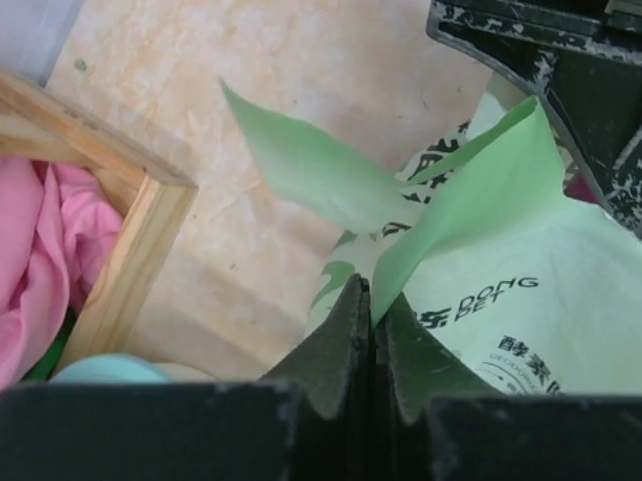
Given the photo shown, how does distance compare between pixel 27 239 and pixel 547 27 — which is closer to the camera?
pixel 547 27

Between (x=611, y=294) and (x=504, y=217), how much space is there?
0.142 feet

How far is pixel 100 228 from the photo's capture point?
19.30 inches

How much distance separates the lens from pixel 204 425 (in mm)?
34

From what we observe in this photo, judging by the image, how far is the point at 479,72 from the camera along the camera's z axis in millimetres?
401

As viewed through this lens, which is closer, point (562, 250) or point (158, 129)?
point (562, 250)

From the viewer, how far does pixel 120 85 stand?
0.518m

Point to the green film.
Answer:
(449, 221)

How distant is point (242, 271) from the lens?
1.558 ft

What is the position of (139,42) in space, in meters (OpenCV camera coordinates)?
(-0.166, -0.182, 0.510)

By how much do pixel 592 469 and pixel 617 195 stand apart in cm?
19.0

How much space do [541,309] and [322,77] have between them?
333 millimetres

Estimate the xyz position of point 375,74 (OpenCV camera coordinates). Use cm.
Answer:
(4.4, -13.2, 43.0)

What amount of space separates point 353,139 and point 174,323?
0.228 m

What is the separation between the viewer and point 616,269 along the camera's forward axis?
15.2 cm

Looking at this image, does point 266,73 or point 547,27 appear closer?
point 547,27

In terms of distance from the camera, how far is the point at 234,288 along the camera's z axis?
1.569ft

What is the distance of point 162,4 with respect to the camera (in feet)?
1.641
